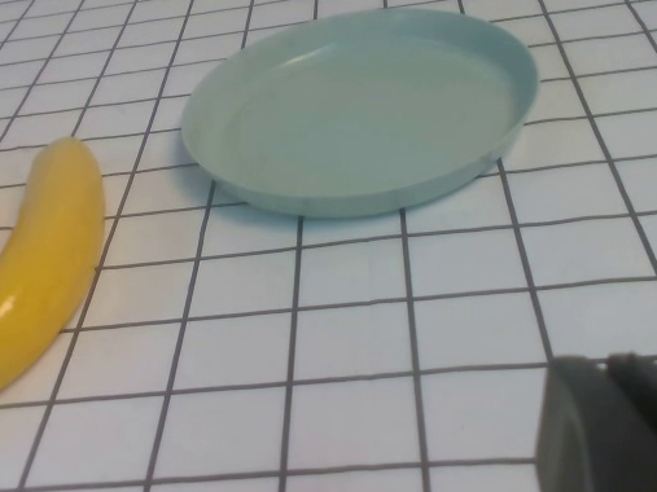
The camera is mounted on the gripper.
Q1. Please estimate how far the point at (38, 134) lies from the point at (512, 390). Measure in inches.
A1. 15.2 inches.

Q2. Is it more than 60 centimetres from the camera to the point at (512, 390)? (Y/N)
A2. N.

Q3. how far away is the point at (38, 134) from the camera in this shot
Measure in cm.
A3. 54.6 centimetres.

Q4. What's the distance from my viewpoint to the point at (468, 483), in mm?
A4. 278 millimetres.

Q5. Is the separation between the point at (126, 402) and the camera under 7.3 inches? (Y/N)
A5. N.

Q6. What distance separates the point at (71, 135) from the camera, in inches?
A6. 21.2 inches.

